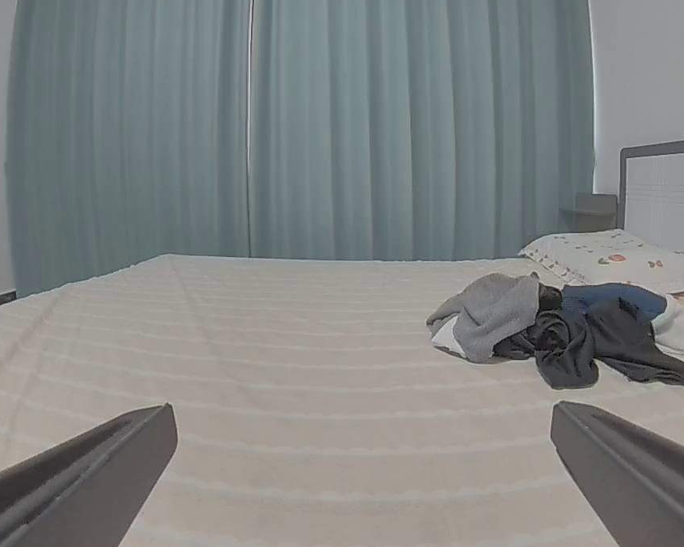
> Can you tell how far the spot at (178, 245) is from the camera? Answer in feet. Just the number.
6.7
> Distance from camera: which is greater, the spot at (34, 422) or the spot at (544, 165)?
spot at (544, 165)
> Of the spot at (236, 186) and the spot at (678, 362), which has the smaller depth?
spot at (678, 362)
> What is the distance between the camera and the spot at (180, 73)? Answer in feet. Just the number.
6.1
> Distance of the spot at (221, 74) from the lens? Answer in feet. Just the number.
6.0
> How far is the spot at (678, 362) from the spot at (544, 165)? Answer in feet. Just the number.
4.8
